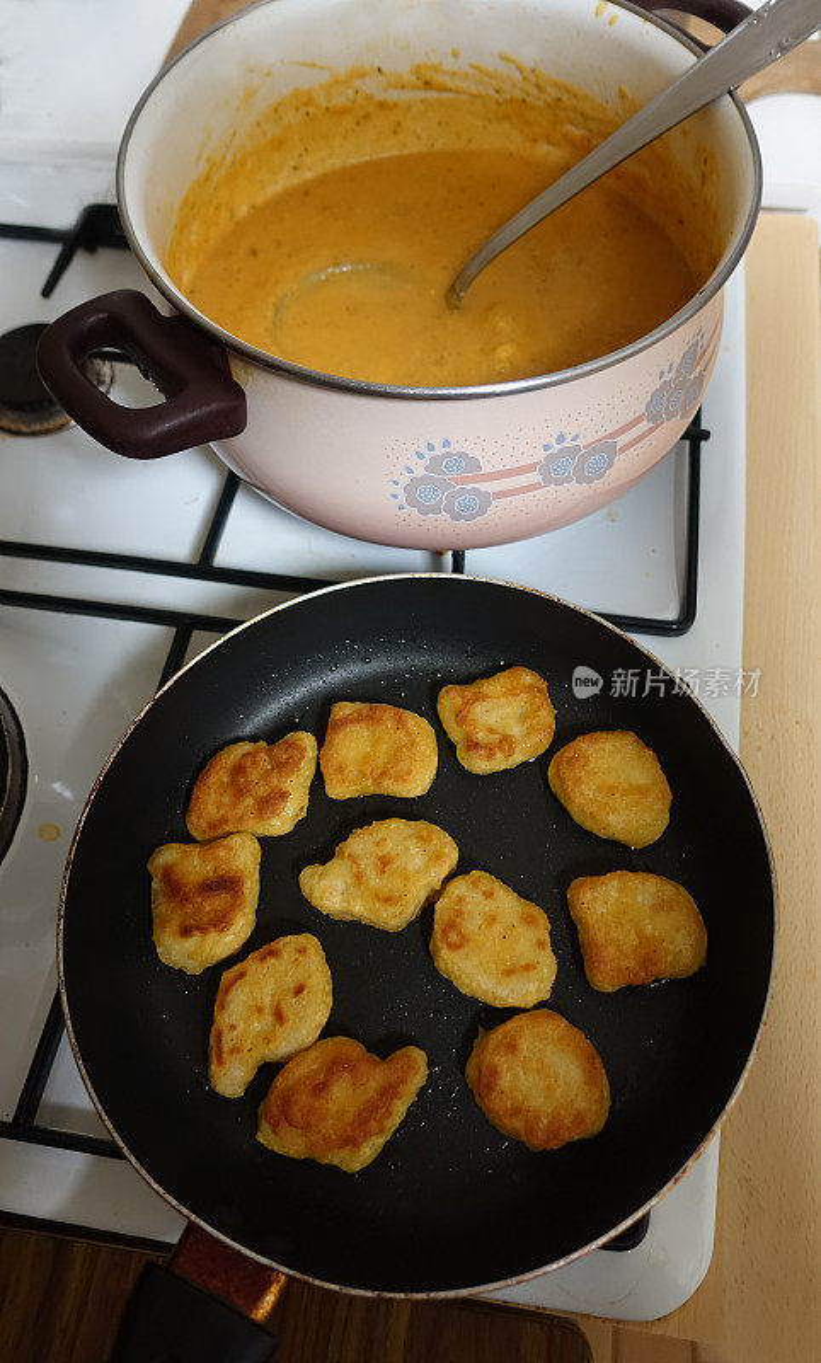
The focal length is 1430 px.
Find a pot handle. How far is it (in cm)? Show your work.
Position in the image: (159, 362)
Endpoints: (45, 331), (244, 426)
Apparent size = √((244 − 45)² + (426 − 331)²) = 221 px
True size ≈ 7.3 cm
Distance from the camera = focal length × true size ÷ apparent size = 1430 × 7.3 ÷ 221 = 47.2 cm
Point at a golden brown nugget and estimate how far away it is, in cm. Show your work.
Position in the image: (339, 1103)
Endpoints: (258, 1137), (426, 1065)
Apparent size = √((426 − 258)² + (1137 − 1065)²) = 183 px
True size ≈ 6.2 cm
Distance from the camera = focal length × true size ÷ apparent size = 1430 × 6.2 ÷ 183 = 48.4 cm
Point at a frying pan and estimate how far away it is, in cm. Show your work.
Position in the image: (392, 978)
Endpoints: (336, 1285), (505, 585)
Apparent size = √((505 − 336)² + (1285 − 585)²) = 720 px
True size ≈ 25.6 cm
Distance from the camera = focal length × true size ÷ apparent size = 1430 × 25.6 ÷ 720 = 50.8 cm
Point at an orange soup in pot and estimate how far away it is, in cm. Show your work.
Position in the image: (418, 215)
Endpoints: (177, 230), (709, 246)
Apparent size = √((709 − 177)² + (246 − 230)²) = 532 px
True size ≈ 21.9 cm
Distance from the camera = focal length × true size ÷ apparent size = 1430 × 21.9 ÷ 532 = 58.9 cm
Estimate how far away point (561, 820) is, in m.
0.538
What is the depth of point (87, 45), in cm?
76.1
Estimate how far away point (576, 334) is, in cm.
55.9
